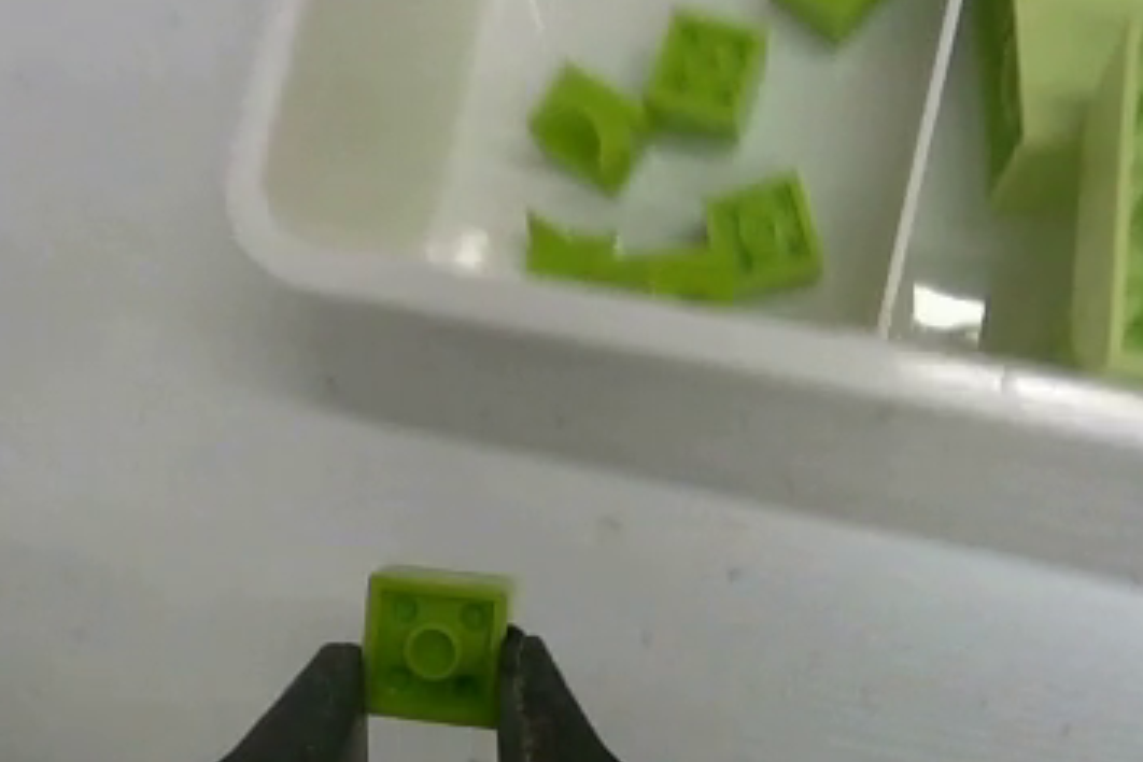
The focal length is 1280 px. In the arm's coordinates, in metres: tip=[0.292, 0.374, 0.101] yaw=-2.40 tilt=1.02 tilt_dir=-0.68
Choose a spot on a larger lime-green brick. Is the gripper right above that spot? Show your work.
Larger lime-green brick: at (434, 621)
Going straight down, the gripper lands at: (436, 668)
Error right in the image: about 0.002 m
Error up in the image: about 0.005 m
Image right, in the arm's axes = (cos(yaw), sin(yaw)) = (cos(-2.40), sin(-2.40)) = (-0.737, -0.675)
Image up, in the arm's axes = (-sin(yaw), cos(yaw)) = (0.675, -0.737)
Move = error right * image right + error up * image up = 0.002 * (-0.737, -0.675) + 0.005 * (0.675, -0.737) = (0.002, -0.005) m
New position = tip + move = (0.292, 0.374) + (0.002, -0.005) = (0.294, 0.369) m
Length of the move = sqrt(0.002^2 + (-0.005)^2) = 0.005 m
Lined up (within 0.02 m)? 0.005 < 0.02, so yes
